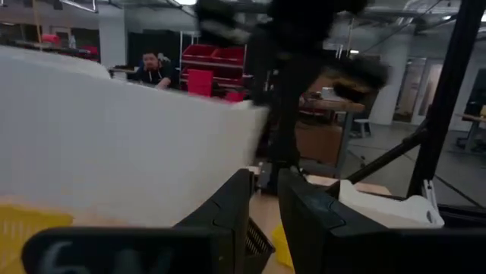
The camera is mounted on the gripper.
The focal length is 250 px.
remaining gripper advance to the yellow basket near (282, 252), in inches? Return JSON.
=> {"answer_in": 9.7}
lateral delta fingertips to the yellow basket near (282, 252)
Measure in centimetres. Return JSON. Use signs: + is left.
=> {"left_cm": -5.7}
